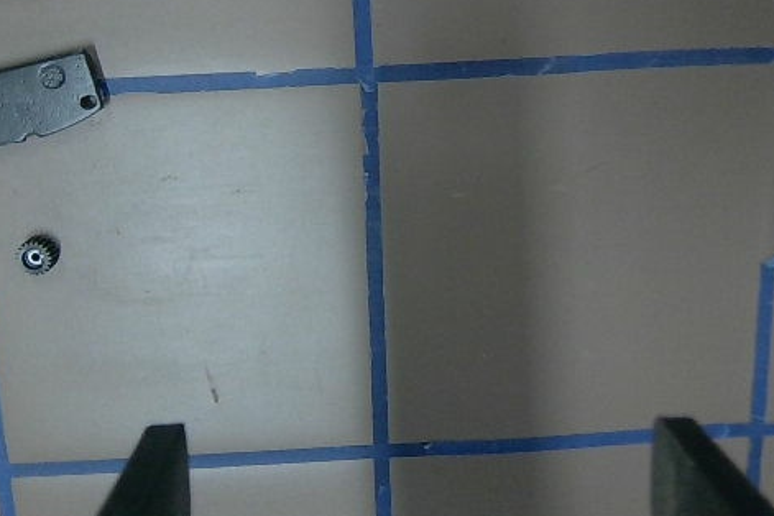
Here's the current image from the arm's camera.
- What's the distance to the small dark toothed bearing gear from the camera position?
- 0.446 m
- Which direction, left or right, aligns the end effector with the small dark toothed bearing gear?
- left
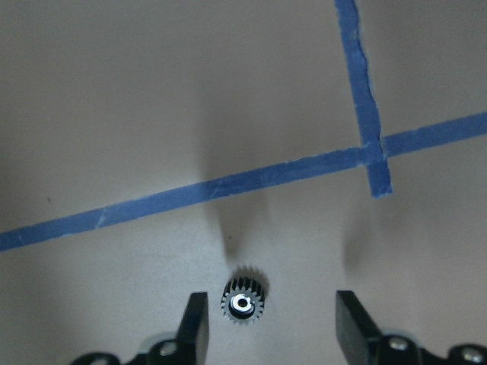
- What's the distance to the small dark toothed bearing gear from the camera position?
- 0.178 m
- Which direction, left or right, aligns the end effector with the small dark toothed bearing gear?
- left
